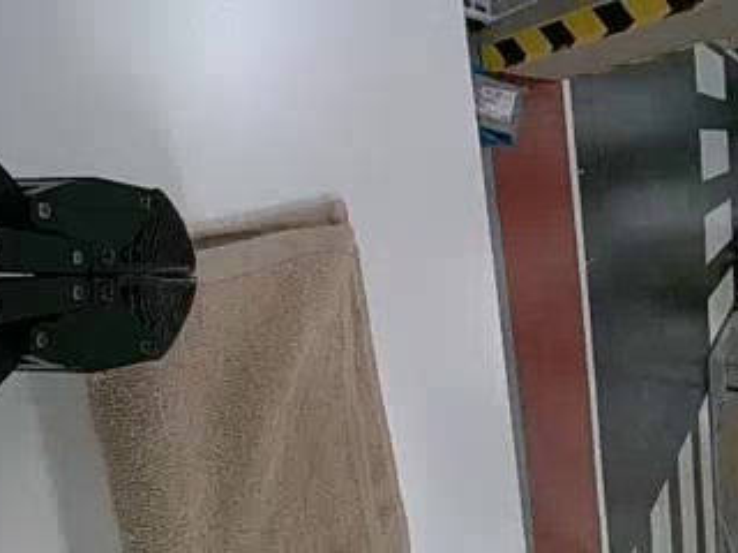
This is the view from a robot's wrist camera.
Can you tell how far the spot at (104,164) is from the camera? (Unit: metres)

From the viewpoint of this photo, the spot at (104,164) is 0.228 m away.

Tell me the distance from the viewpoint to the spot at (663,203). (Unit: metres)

From the lens, the spot at (663,203) is about 4.238 m away.

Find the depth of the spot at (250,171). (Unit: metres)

Seen from the camera, the spot at (250,171) lies at a depth of 0.283 m.

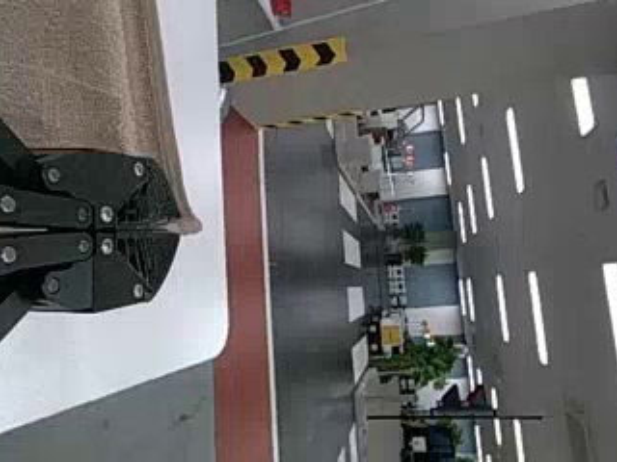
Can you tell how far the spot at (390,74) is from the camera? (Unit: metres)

From the viewpoint of this photo, the spot at (390,74) is 2.397 m away.

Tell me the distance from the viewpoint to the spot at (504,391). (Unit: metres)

From the lens, the spot at (504,391) is about 8.622 m away.

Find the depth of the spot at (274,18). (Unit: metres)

Seen from the camera, the spot at (274,18) lies at a depth of 2.103 m.

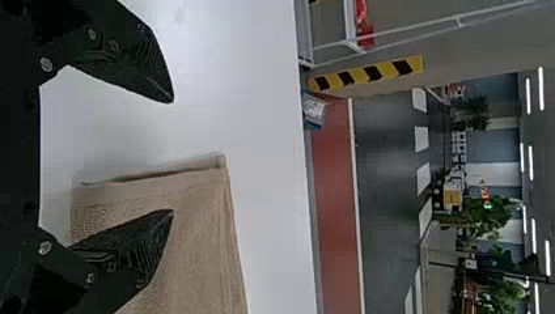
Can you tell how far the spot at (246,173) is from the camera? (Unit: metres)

From the viewpoint of this photo, the spot at (246,173) is 0.396 m away.

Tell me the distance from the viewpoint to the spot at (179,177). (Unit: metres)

From the lens, the spot at (179,177) is about 0.296 m away.

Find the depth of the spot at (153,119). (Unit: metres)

Seen from the camera, the spot at (153,119) lies at a depth of 0.294 m.

